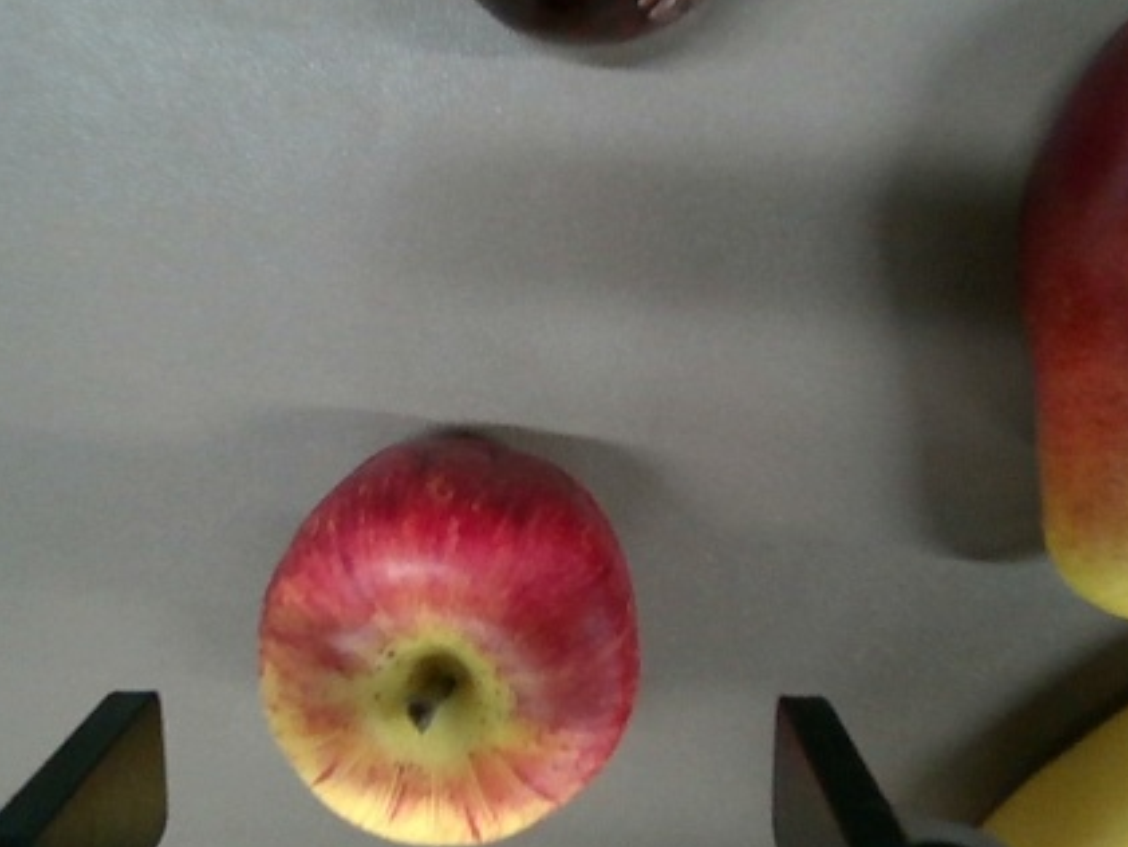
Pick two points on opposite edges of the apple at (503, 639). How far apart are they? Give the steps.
Actual size: about 6.6 cm
Endpoints: (261, 639), (636, 639)
Apparent size = 636 - 261 = 375 px
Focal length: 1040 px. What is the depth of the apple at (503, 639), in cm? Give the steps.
Distance from the camera = focal length * actual size / apparent size = 1040 * 6.6 / 375 = 18.3 cm
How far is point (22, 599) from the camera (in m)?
0.25
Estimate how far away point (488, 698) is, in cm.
18.0
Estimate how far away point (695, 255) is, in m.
0.23
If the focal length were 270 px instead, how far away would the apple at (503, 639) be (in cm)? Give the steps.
Distance from the camera = focal length * actual size / apparent size = 270 * 6.6 / 375 = 4.8 cm
